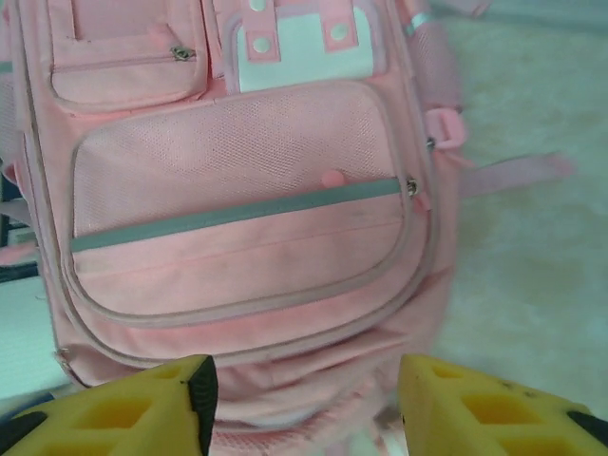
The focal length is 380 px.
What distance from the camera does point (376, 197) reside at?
0.764 ft

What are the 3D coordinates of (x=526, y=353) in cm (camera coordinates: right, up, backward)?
(17.1, -9.4, -28.5)

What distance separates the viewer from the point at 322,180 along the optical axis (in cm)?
23.9

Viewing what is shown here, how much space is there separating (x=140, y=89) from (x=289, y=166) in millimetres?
119

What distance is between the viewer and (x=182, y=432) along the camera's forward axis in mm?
72

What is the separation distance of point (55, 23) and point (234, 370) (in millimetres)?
276

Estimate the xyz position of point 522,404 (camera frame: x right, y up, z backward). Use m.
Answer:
(0.039, -0.031, -0.067)

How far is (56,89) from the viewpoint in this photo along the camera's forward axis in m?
0.25

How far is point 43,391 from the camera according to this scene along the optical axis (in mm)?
276

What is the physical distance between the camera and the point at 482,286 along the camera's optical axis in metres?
0.30

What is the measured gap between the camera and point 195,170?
0.24 meters

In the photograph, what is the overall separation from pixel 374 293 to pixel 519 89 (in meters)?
0.29

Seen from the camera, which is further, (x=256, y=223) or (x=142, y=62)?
(x=142, y=62)

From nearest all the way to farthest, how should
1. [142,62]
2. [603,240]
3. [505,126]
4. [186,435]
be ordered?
1. [186,435]
2. [142,62]
3. [603,240]
4. [505,126]

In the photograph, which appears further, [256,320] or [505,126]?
[505,126]

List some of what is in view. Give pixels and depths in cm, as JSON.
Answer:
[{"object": "student bag", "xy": [248, 218], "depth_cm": 22.3}]

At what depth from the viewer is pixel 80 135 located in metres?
0.25

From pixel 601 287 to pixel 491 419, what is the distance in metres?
0.31
